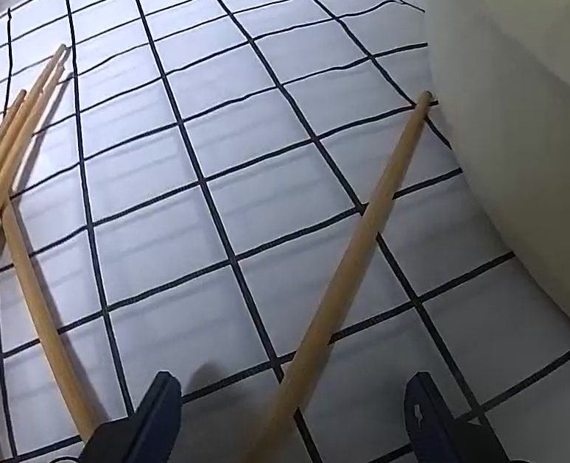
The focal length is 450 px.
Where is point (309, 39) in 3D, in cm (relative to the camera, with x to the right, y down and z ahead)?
(1.2, -9.9, 21.8)

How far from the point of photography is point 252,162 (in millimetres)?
176

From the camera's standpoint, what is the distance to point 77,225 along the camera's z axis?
0.168 meters

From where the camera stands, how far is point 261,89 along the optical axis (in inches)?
7.87

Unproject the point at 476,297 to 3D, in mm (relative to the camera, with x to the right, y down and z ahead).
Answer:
(60, 20, 133)

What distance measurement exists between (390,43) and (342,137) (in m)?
0.073

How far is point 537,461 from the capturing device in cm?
10.1

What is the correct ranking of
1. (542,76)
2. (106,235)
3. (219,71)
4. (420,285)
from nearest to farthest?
(542,76) < (420,285) < (106,235) < (219,71)

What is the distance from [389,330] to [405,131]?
0.086m

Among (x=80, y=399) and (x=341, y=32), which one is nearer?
(x=80, y=399)

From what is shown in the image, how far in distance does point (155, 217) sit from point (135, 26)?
0.158m

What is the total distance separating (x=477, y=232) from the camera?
14.6 centimetres

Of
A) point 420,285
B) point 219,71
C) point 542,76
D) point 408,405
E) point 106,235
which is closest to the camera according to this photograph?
point 542,76

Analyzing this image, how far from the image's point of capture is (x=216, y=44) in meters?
0.225

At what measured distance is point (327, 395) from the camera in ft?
0.401

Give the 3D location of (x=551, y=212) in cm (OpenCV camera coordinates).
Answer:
(6.6, -0.6, 10.0)

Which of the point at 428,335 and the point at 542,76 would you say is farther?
the point at 428,335

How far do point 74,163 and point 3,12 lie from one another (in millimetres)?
201

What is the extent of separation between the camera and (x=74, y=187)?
180 millimetres

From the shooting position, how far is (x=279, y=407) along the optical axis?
121mm

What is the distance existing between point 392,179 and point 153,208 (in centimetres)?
9.1

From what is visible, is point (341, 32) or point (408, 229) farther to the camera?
point (341, 32)
